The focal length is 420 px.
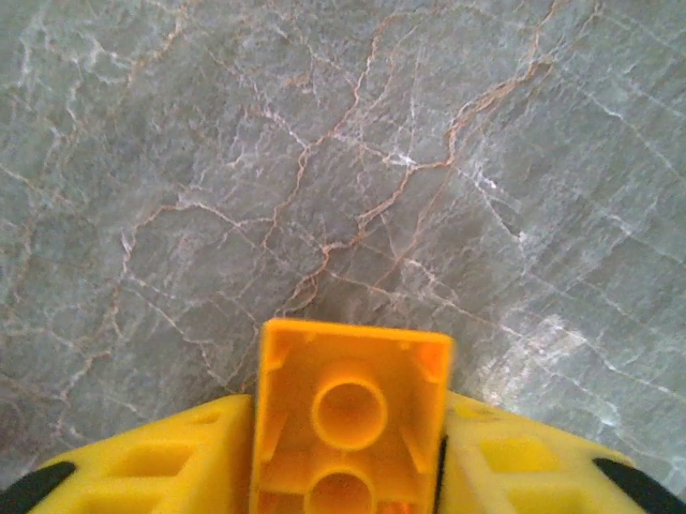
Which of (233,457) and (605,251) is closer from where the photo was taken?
(233,457)

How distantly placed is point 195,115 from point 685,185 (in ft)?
0.36

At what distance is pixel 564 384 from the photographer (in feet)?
0.31

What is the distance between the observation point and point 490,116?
0.09 metres

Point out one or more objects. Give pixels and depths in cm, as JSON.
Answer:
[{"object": "yellow-orange lego", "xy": [352, 413], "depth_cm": 7.5}]

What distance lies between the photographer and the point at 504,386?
3.72 inches

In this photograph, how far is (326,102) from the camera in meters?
0.09

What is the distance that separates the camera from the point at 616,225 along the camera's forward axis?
0.09 meters

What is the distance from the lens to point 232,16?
0.09 meters

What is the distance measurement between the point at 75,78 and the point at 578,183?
113 mm

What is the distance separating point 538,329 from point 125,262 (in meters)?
0.09

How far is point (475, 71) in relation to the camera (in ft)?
0.30

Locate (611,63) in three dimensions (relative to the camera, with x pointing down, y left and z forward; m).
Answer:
(-0.043, -0.060, 0.092)

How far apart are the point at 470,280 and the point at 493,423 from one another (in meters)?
0.03

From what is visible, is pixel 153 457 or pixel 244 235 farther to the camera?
pixel 244 235

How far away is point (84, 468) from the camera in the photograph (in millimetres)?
63

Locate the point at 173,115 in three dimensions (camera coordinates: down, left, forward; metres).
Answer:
(-0.031, 0.036, 0.091)

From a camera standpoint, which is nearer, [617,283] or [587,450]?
[587,450]
